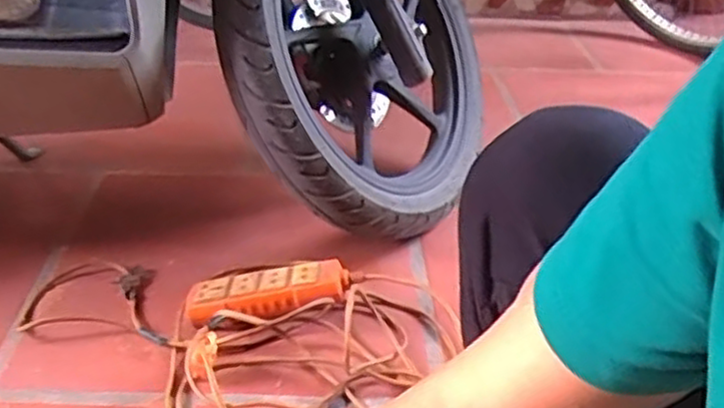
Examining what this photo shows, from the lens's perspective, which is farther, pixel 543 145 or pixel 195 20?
pixel 195 20

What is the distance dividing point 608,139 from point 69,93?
61.5 centimetres

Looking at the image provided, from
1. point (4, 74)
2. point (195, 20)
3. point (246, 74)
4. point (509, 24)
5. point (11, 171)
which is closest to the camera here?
point (4, 74)

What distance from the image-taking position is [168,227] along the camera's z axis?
105.1cm

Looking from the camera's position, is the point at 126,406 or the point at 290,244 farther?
the point at 290,244

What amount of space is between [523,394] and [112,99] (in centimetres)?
64.7

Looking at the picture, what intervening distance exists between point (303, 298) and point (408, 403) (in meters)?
0.50

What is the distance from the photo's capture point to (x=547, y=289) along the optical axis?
0.30 metres

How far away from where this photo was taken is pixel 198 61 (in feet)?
5.07

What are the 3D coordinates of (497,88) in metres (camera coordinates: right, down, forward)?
(0.305, -0.262, 1.678)

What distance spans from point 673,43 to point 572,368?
6.051 feet

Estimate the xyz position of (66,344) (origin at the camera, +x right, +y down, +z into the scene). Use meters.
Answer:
(-0.353, 0.167, 0.839)

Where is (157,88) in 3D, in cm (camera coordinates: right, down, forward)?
(-25.5, -14.3, 88.6)

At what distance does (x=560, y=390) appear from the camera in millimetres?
299

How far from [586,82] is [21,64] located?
4.591 ft

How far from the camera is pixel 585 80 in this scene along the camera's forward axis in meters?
1.80

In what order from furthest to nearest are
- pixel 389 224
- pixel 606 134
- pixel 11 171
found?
pixel 11 171
pixel 389 224
pixel 606 134

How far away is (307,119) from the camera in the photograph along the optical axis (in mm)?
882

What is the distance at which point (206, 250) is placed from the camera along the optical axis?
1031 millimetres

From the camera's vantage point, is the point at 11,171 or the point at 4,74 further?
the point at 11,171

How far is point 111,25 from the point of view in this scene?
2.771 ft

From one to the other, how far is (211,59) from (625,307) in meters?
1.40

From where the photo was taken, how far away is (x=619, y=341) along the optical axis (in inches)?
10.92
